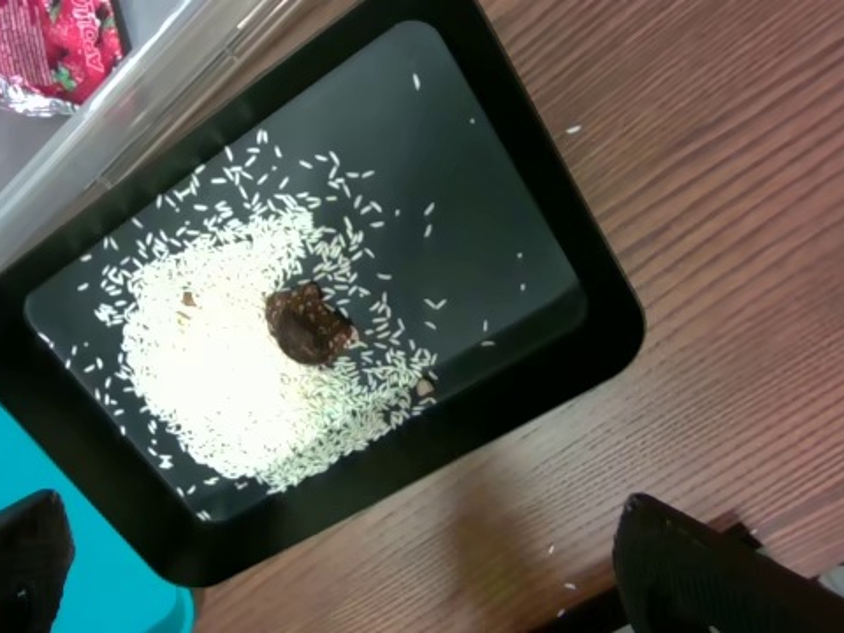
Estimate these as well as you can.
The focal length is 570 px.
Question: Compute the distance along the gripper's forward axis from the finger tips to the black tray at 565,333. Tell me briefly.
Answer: Estimated 18.4 cm.

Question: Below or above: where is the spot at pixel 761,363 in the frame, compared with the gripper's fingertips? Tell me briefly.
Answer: The spot at pixel 761,363 appears above the gripper's fingertips in the frame.

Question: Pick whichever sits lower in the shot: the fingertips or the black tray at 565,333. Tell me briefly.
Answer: The fingertips are lower in the shot.

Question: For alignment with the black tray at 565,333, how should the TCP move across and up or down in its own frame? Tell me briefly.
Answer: You'd move 11.1 cm right and 5.5 cm down.

